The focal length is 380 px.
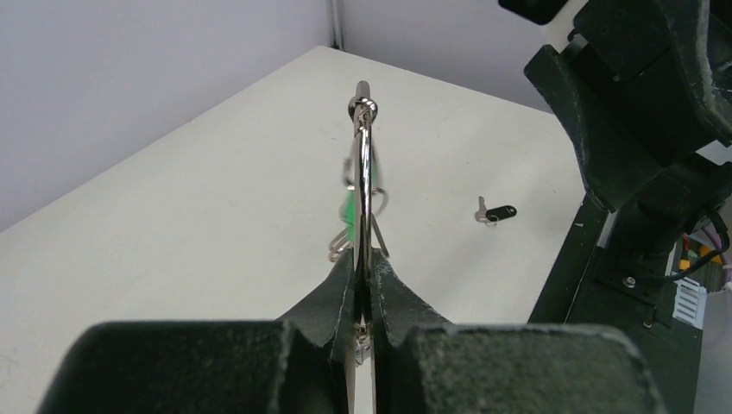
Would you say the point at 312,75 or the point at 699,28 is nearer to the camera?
the point at 699,28

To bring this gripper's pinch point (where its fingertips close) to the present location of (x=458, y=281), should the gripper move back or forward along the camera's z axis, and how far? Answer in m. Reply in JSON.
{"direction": "forward", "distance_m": 0.328}

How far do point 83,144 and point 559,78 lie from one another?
0.702 m

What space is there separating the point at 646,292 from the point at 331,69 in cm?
72.8

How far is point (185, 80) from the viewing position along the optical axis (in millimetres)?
700

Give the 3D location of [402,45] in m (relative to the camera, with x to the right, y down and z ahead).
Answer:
(0.075, -0.387, 0.872)

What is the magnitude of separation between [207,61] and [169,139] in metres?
0.167

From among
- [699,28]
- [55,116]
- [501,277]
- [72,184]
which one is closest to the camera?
[699,28]

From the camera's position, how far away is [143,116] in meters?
0.667

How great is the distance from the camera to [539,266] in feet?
1.600

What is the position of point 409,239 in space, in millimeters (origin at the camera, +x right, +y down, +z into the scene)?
(54, 40, 525)

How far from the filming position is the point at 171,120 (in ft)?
2.335

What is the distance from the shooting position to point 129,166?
2.147ft

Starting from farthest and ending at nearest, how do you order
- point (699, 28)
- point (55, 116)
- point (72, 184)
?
point (72, 184) > point (55, 116) > point (699, 28)

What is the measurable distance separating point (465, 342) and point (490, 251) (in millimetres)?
501

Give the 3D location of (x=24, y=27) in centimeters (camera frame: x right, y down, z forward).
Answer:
(-46.0, -24.4, 49.3)

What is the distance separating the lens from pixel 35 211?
1.932 feet

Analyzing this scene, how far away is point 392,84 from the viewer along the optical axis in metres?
0.807

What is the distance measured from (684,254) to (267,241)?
559 mm

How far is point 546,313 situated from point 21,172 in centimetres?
76.6

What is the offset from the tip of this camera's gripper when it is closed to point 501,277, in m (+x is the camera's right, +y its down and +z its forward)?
(0.170, 0.067, 0.330)

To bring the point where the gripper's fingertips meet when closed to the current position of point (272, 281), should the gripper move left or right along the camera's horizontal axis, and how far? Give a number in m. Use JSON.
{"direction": "left", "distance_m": 0.127}

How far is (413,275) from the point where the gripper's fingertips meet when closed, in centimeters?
34.7

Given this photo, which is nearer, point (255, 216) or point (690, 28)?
point (690, 28)

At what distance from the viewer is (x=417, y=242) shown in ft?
1.711

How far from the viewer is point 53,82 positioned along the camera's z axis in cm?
53.9

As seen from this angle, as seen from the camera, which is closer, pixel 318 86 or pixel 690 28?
pixel 690 28
